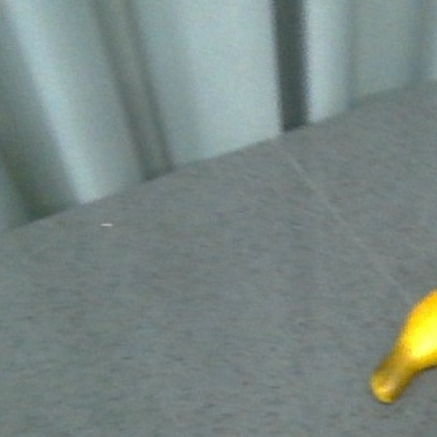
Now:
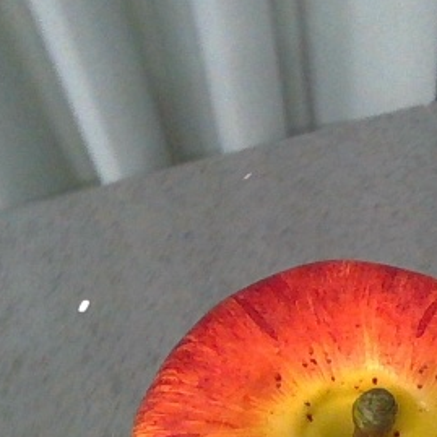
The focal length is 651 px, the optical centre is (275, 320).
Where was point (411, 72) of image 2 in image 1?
[254, 109]
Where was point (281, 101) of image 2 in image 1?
[132, 148]
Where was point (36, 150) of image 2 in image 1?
out of view
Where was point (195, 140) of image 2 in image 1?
[51, 193]
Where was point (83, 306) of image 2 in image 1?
out of view
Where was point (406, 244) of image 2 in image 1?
[268, 274]
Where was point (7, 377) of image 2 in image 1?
out of view
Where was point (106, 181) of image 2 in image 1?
out of view
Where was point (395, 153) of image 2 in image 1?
[249, 187]
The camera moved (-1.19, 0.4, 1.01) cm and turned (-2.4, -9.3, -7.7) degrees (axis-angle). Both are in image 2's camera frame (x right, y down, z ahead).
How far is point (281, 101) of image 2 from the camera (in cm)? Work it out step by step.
Same point in image 1: (132, 148)
Lens distortion: small
With the camera's turn undone = (132, 148) rotated by (2.4, 9.3, 7.7) degrees = (264, 112)
Parallax in x = 264 - 281 = -17 px
Pixels from centre = 264 - 275 = -11 px
Depth = (focal length * move right - pixels from centre * move ahead) / parallax = (651 * (-1.19) - (-11) * 1.01) / (-17) = (-774.69 - (-11.11)) / (-17) = -763.58 / (-17) = 44.9 cm
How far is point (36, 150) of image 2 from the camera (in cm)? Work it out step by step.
Same point in image 1: out of view, so can't triangulate
Estimated depth ~ 43.1 cm
